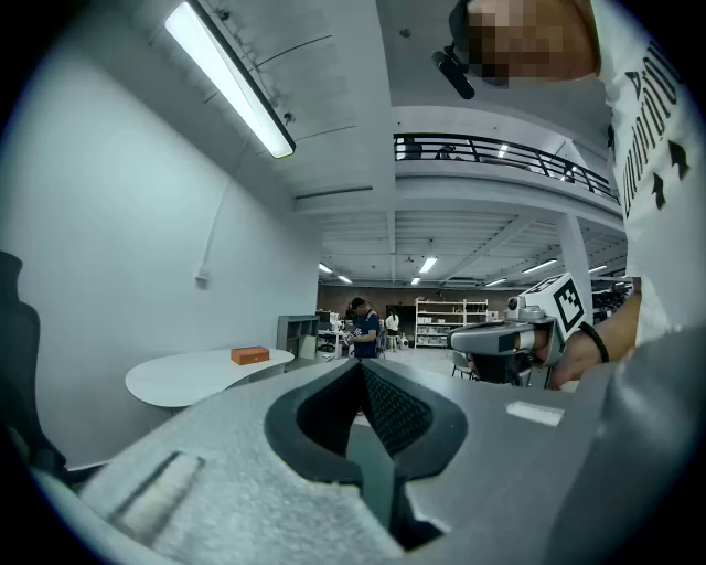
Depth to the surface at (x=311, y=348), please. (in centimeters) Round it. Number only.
224

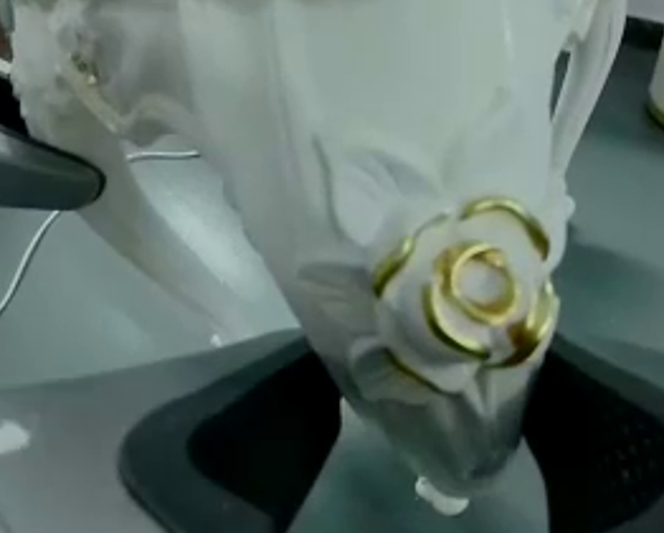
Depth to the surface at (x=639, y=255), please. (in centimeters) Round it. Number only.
38

